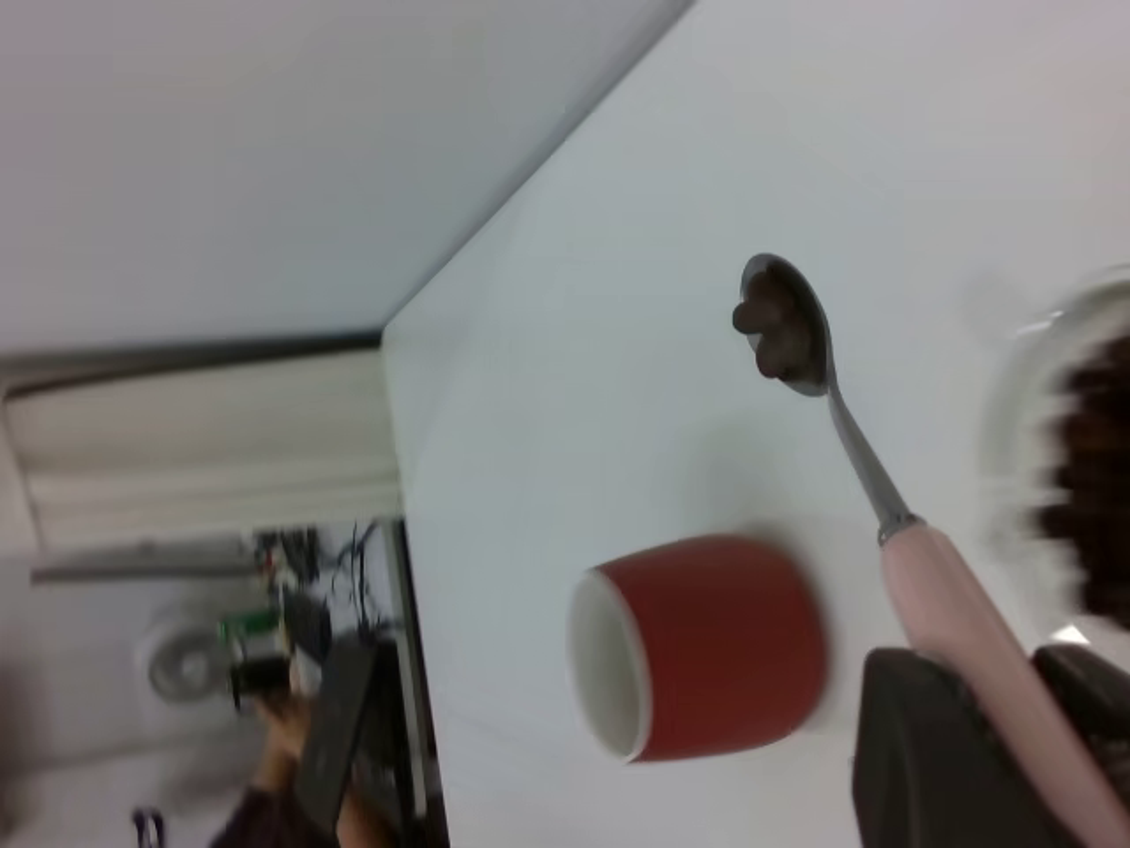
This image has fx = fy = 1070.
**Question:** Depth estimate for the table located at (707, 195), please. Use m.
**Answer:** 0.481 m.

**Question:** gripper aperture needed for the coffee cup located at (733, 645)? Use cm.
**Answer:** 10.6 cm.

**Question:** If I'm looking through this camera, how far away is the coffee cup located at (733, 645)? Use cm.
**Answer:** 41.9 cm.

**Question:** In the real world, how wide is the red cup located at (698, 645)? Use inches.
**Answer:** 4.2 in.

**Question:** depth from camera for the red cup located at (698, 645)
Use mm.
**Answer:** 413 mm.

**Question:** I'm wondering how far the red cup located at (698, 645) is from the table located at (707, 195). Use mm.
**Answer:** 200 mm.

